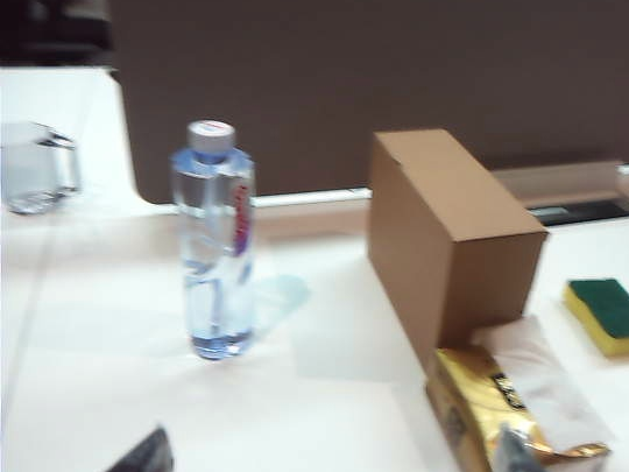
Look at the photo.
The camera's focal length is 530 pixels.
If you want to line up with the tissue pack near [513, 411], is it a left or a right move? right
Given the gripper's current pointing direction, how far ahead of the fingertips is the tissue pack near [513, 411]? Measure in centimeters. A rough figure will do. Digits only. 24
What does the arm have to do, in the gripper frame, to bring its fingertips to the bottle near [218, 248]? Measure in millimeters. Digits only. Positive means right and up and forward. (-138, -154, 333)
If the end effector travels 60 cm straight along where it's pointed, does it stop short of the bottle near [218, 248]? nope
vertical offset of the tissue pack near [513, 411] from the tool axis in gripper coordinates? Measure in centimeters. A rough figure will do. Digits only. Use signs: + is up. -25
